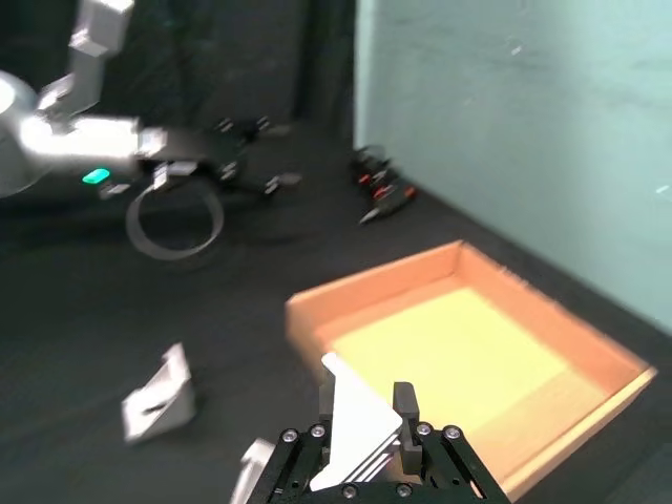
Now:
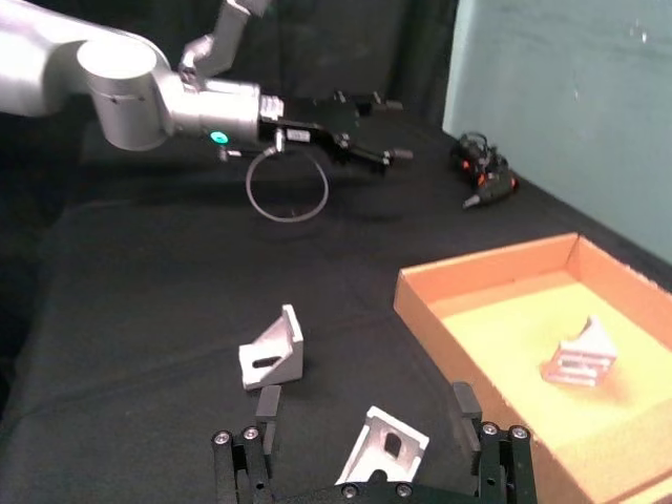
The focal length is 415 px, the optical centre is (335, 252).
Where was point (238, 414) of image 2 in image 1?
[125, 466]
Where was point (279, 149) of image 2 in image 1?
[158, 185]
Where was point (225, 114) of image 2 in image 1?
[98, 152]
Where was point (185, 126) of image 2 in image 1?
[53, 168]
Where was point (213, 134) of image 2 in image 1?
[88, 174]
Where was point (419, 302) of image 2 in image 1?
[308, 327]
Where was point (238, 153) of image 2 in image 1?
[124, 188]
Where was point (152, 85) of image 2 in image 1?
[10, 128]
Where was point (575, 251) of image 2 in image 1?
[460, 258]
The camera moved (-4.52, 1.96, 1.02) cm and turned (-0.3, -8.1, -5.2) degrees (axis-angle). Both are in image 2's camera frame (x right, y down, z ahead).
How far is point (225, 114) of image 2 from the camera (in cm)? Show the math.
Match in image 1: (98, 152)
Lens distortion: small
Corrected for the turn = (98, 152) rotated by (0.3, 8.1, 5.2) degrees = (179, 139)
Shift in x = 179 - 225 = -46 px
Pixels from centre = 179 - 335 = -156 px
Depth = (focal length × move right - pixels from centre × move ahead) / shift = (415 × (-4.52) - (-156) × 1.02) / (-46) = (-1875.8 - (-159.12)) / (-46) = -1716.68 / (-46) = 37.3 cm
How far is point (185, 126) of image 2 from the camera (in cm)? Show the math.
Match in image 1: (53, 168)
Lens distortion: small
Corrected for the turn = (53, 168) rotated by (0.3, 8.1, 5.2) degrees = (139, 152)
Shift in x = 139 - 185 = -46 px
Pixels from centre = 139 - 335 = -196 px
Depth = (focal length × move right - pixels from centre × move ahead) / shift = (415 × (-4.52) - (-196) × 1.02) / (-46) = (-1875.8 - (-199.92)) / (-46) = -1675.88 / (-46) = 36.4 cm
